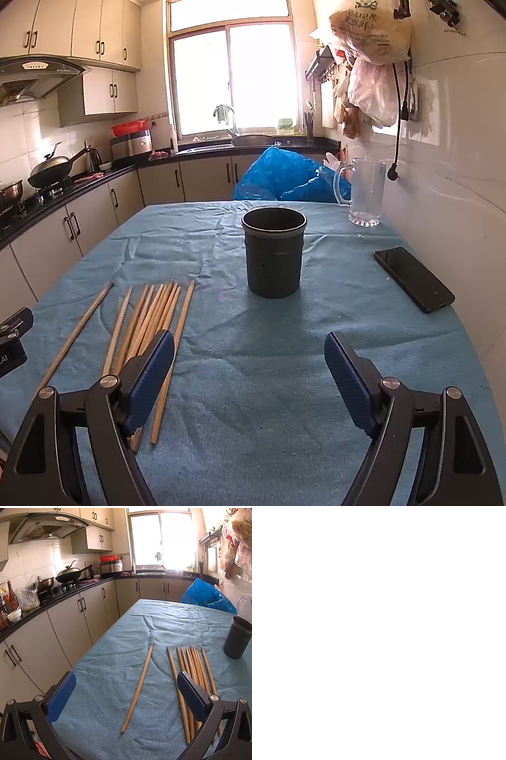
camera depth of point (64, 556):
123 centimeters
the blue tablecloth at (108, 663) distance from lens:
28 centimeters
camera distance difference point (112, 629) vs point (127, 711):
24 centimeters
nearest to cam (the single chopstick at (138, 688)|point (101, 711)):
point (101, 711)
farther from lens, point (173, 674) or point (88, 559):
point (88, 559)
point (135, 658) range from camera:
29 centimeters
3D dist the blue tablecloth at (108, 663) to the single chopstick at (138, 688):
10 centimeters
